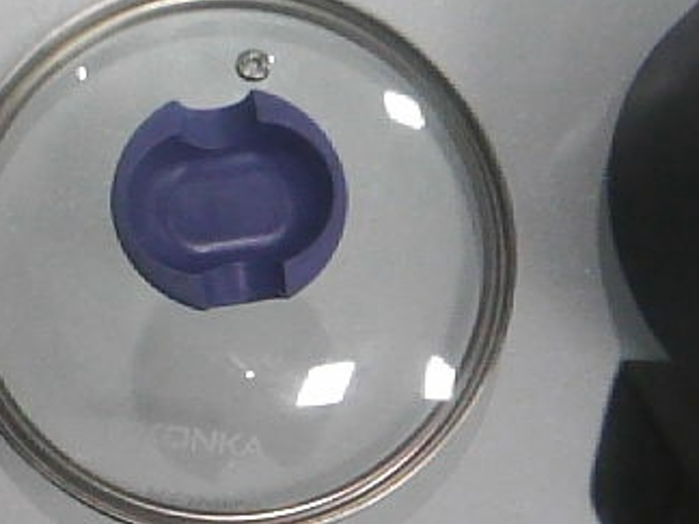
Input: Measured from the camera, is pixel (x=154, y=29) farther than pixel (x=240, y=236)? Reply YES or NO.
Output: YES
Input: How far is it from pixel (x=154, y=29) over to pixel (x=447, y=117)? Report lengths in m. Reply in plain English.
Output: roughly 0.099 meters
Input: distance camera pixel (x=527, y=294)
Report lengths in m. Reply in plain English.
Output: The depth is 0.336 meters.
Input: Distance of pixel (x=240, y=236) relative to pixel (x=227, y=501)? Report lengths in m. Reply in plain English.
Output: Close to 0.084 meters.
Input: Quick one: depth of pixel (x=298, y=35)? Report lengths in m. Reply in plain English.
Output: That's 0.343 meters.
